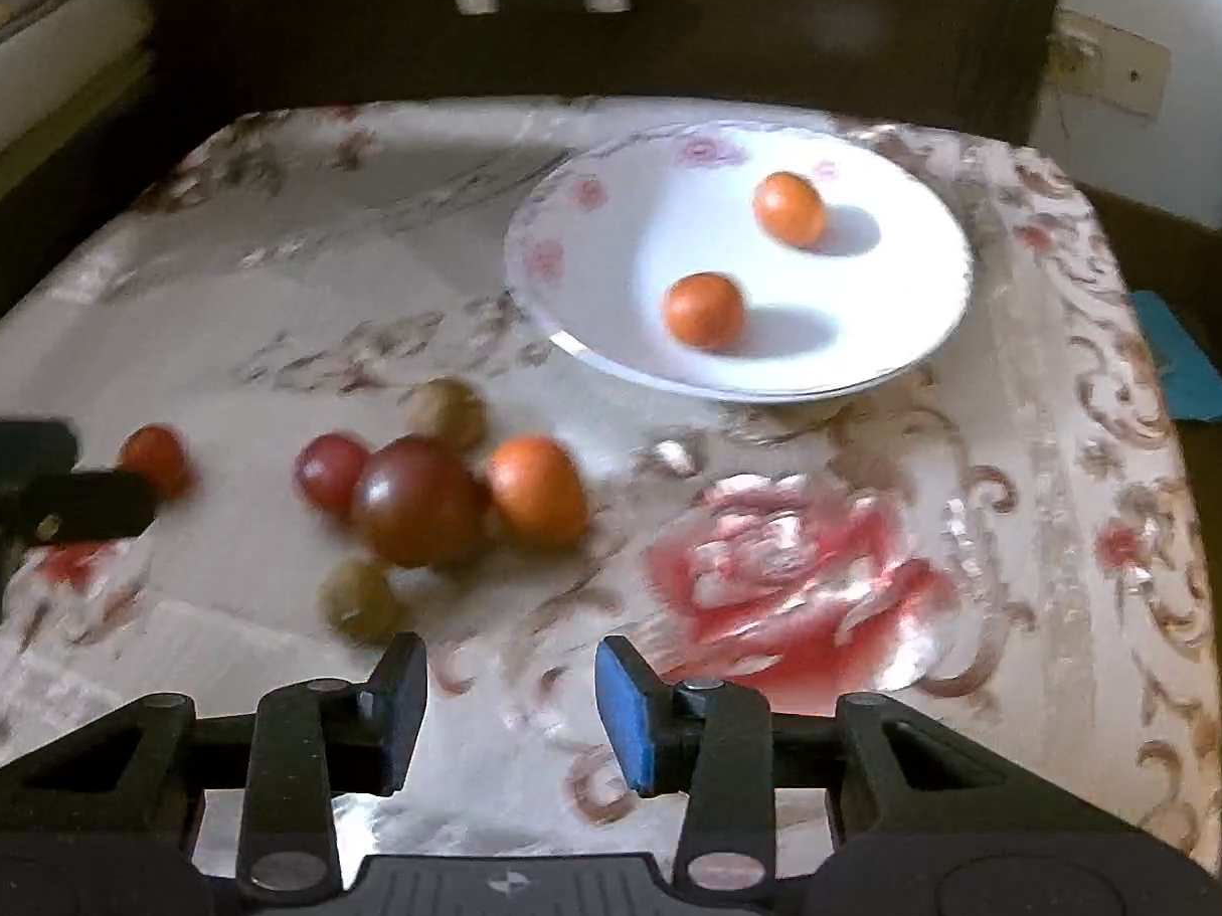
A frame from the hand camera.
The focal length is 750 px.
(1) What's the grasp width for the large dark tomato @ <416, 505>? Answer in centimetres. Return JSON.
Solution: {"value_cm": 4.0}
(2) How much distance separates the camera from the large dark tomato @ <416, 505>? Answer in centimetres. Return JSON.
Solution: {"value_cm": 21.9}
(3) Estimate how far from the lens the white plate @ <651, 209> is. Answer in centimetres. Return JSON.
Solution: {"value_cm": 32.7}
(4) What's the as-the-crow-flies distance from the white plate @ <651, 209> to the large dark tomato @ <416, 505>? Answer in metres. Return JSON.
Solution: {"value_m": 0.193}
